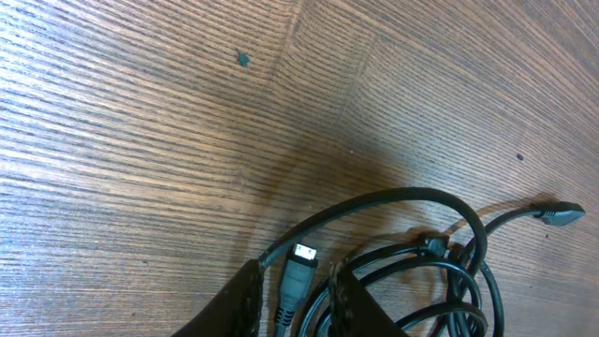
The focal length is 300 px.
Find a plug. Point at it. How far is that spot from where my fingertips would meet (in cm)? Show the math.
Where the fingertips would meet: pixel (297, 277), depth ≈ 9.5 cm
Plug: pixel (300, 266), depth ≈ 14.2 cm
Forward = object depth - fingertip depth = 14.2 - 9.5 = 4.7 cm
Right of the fingertips ≈ 0.1 cm
Down from the fingertips ≈ 1.2 cm
Distance = sqrt(forward^2 + right^2 + down^2) = sqrt(4.7^2 + 0.1^2 + 1.2^2) = 4.9 cm
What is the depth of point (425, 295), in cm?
20.2
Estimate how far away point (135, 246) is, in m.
0.118
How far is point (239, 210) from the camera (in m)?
0.131
